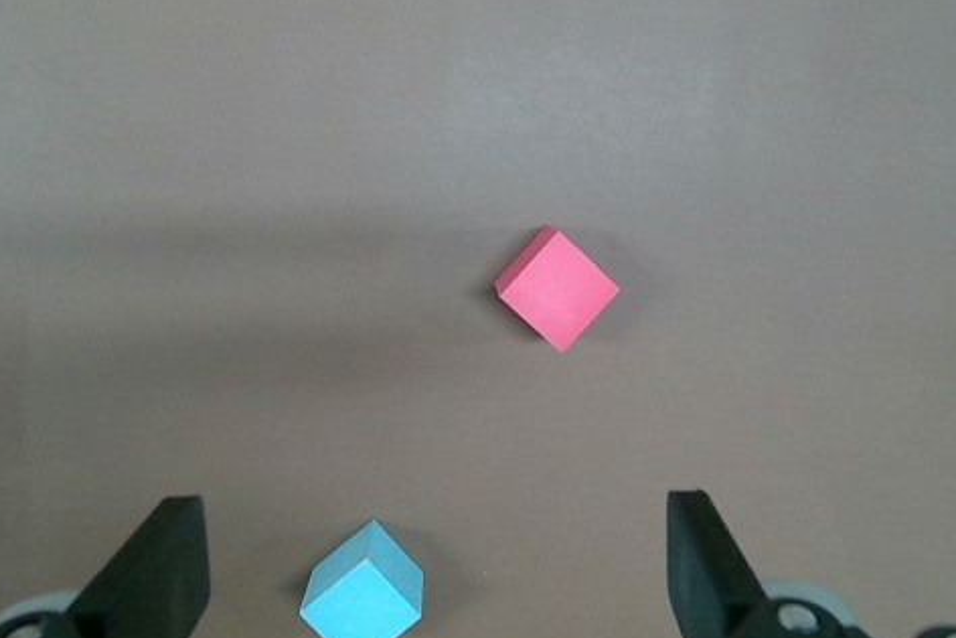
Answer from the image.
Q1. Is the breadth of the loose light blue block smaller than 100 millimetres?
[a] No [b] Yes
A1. [b]

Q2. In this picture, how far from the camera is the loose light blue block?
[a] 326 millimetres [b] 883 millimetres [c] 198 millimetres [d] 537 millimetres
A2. [d]

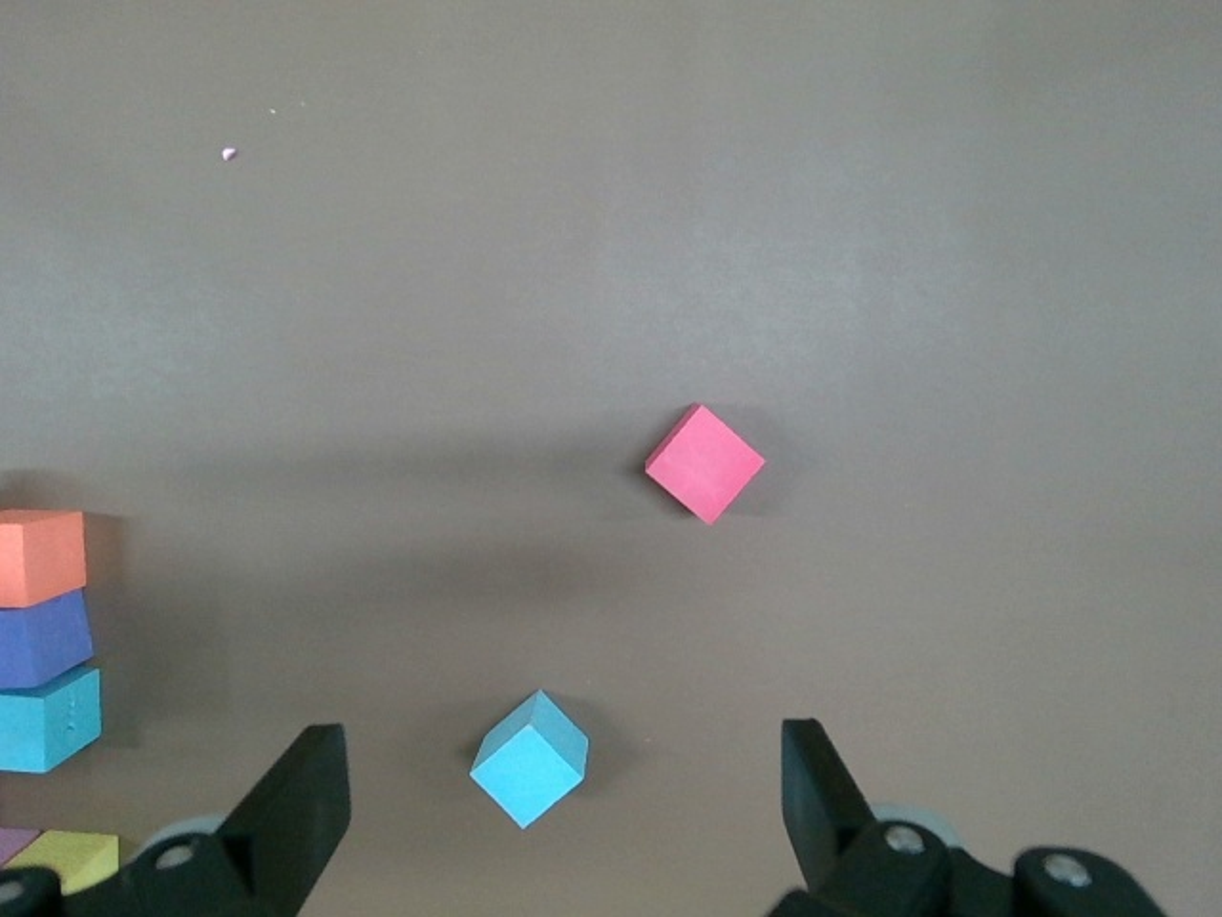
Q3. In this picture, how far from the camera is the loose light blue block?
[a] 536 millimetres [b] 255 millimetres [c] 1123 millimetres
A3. [a]

